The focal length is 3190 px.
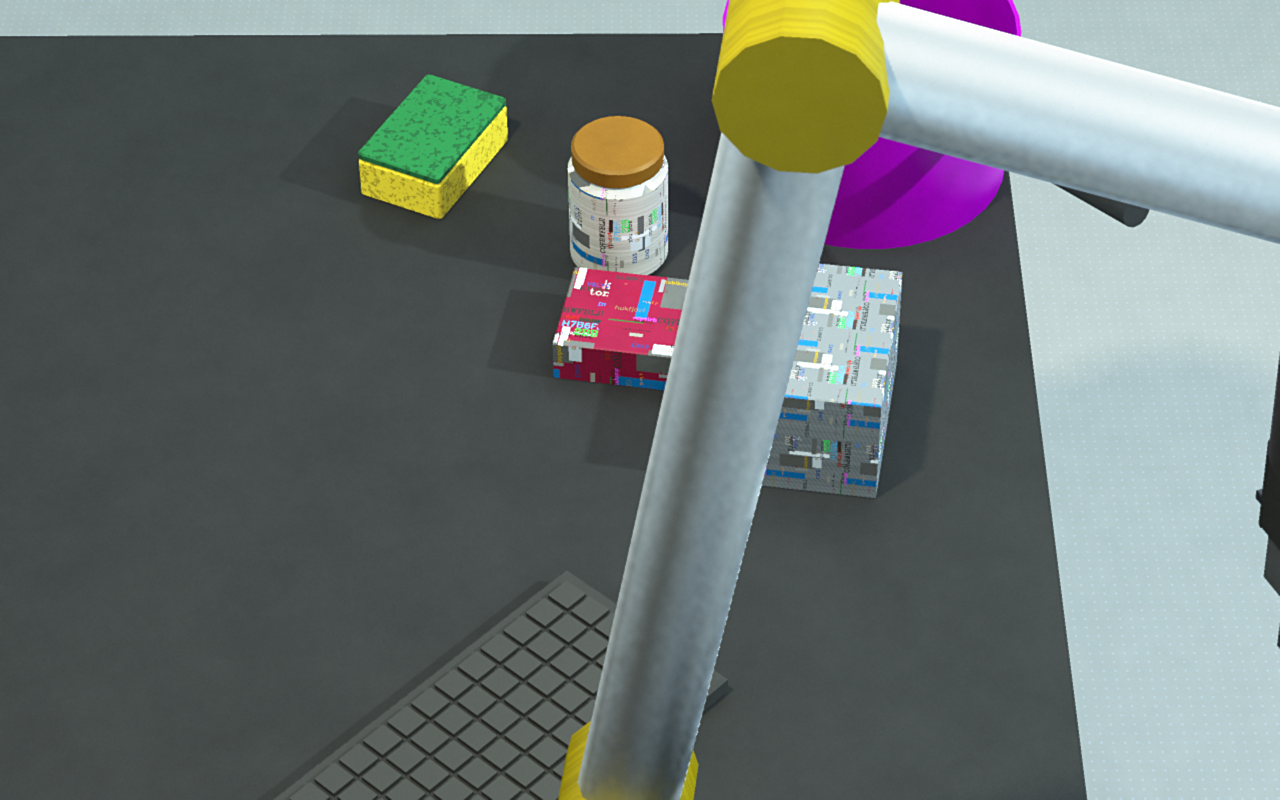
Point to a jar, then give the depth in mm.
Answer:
(618, 196), 2066 mm

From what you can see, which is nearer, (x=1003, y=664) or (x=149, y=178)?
(x=1003, y=664)

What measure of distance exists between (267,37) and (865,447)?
626 millimetres

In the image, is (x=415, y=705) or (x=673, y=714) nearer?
(x=673, y=714)

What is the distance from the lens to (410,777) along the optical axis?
179.8 cm

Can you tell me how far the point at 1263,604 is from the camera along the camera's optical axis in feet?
9.812

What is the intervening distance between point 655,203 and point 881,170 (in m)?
0.151

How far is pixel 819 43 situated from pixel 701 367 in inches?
7.89

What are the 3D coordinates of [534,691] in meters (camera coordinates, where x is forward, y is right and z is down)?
(1.846, -0.061, 0.169)

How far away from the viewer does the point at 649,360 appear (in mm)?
2031

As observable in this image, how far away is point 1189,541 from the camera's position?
3050mm

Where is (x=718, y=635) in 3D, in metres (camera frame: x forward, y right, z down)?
(1.545, 0.038, 0.114)

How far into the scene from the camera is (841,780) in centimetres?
181.4

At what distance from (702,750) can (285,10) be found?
2001 millimetres

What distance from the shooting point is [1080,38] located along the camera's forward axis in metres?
3.621

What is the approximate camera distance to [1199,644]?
9.695 feet

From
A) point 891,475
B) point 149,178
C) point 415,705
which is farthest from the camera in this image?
point 149,178

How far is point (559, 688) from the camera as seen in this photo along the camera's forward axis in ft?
6.061
